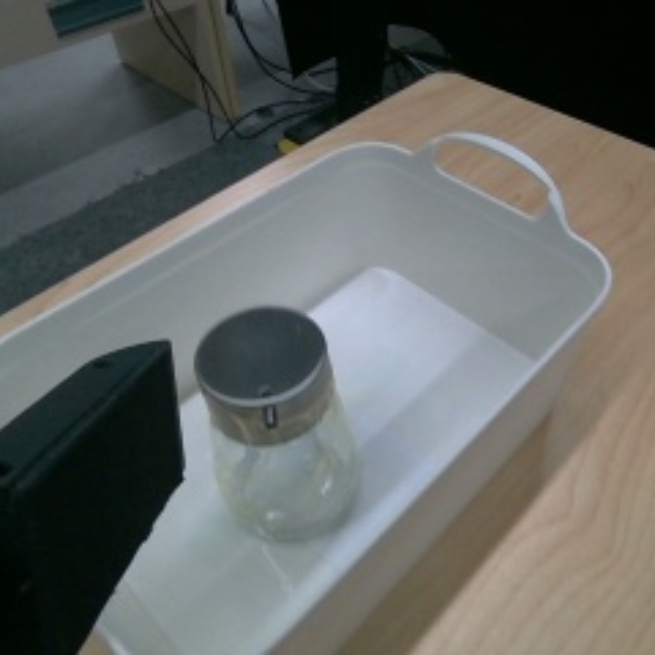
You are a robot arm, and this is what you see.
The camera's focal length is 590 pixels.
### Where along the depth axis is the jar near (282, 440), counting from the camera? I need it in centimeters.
The depth is 22.8cm.

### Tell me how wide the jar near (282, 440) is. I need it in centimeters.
Something like 5.2cm.

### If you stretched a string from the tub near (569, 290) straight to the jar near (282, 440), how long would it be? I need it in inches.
Roughly 6.7in in a straight line.

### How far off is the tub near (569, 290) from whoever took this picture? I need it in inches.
I'd estimate 12.2in.

